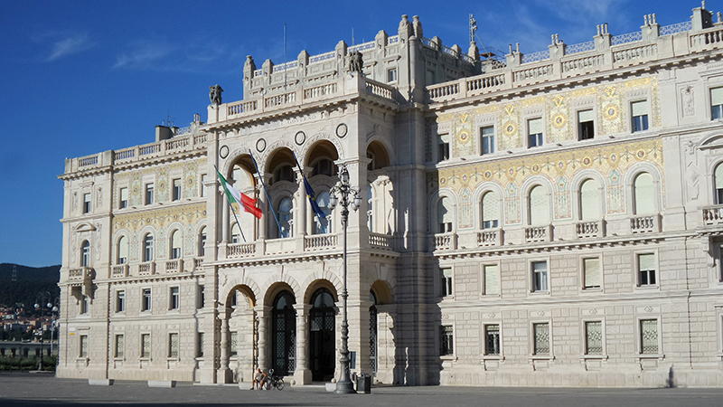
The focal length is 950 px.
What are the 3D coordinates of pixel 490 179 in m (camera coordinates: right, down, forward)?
(6.81, -1.27, 50.19)

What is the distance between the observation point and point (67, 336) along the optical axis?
7225cm

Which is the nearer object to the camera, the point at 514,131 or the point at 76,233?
the point at 514,131

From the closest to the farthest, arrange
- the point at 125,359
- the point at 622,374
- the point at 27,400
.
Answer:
1. the point at 27,400
2. the point at 622,374
3. the point at 125,359

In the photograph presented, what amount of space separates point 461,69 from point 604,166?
1516 centimetres

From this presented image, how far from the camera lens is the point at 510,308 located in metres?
48.5

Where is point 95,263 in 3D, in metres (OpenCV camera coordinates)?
(-20.04, 4.53, 71.44)

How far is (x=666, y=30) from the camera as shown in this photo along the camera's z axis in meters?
46.4

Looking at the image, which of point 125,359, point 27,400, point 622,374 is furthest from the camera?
point 125,359

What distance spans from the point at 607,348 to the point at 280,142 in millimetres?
20940

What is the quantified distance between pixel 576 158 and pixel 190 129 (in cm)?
3413

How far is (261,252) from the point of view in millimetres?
52844

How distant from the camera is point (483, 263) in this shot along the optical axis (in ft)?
163

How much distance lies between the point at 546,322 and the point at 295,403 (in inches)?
719

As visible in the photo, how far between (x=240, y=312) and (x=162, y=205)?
1436 cm

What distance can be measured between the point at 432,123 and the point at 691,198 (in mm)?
15107

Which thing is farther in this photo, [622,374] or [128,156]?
[128,156]

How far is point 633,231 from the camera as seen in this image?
4488 cm

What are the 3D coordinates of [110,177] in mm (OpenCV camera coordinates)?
(-18854, -1936, 71312)

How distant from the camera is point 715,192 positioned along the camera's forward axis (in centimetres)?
4291

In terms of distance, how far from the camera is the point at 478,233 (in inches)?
1971

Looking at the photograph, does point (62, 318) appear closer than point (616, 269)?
No

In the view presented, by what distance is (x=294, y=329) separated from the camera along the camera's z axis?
54.8 metres
